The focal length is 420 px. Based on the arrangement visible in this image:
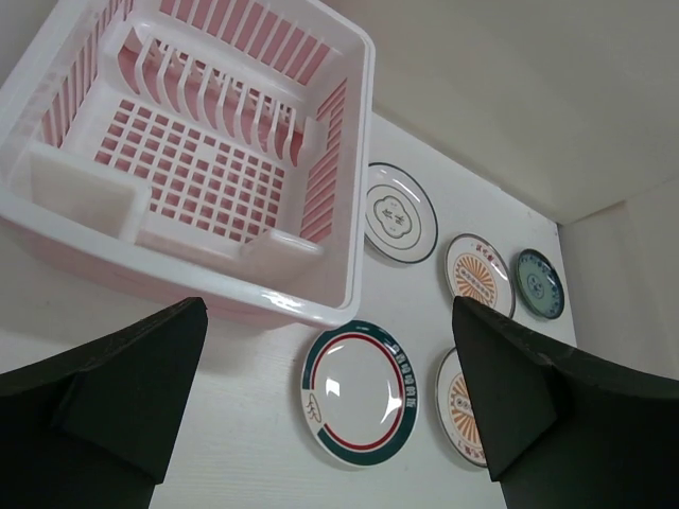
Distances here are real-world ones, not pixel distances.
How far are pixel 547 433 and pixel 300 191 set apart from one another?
505 mm

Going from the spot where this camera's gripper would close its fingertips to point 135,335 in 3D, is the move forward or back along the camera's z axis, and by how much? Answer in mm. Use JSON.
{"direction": "back", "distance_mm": 45}

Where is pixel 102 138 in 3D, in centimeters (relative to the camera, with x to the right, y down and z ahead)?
(-26.4, -13.4, 45.1)

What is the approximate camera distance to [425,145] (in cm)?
81.3

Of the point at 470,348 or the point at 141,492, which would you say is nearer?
the point at 141,492

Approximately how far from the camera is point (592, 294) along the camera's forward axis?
92.3cm

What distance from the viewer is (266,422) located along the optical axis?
457mm

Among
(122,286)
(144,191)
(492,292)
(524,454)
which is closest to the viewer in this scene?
(524,454)

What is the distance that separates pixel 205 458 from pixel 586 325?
33.21 inches

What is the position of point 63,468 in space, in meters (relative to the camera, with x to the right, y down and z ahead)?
(-0.051, 0.038, 0.076)

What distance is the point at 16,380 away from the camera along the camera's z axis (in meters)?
0.077

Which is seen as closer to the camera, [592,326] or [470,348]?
[470,348]

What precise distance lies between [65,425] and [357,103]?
49.7 centimetres

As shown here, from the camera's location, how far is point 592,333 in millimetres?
894

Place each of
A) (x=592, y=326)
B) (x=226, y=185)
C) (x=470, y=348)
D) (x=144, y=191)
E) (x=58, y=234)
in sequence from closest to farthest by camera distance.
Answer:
(x=470, y=348)
(x=58, y=234)
(x=144, y=191)
(x=226, y=185)
(x=592, y=326)

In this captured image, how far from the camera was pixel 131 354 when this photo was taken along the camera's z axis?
9.9 cm

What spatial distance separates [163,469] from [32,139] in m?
0.321

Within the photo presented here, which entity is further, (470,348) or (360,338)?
(360,338)

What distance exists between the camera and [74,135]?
428 mm

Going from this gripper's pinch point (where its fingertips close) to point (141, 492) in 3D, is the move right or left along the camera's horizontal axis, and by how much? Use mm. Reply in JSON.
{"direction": "left", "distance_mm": 45}

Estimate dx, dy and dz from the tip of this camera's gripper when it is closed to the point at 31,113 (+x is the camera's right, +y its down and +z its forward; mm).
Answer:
(-230, -127, 161)

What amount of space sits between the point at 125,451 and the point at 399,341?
0.527 meters

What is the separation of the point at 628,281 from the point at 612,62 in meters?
0.458

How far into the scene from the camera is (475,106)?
74.0cm

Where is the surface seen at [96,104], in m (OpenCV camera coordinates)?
(-0.273, -0.173, 0.455)

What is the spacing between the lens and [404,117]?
778 millimetres

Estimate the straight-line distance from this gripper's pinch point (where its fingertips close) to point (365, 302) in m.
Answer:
0.446
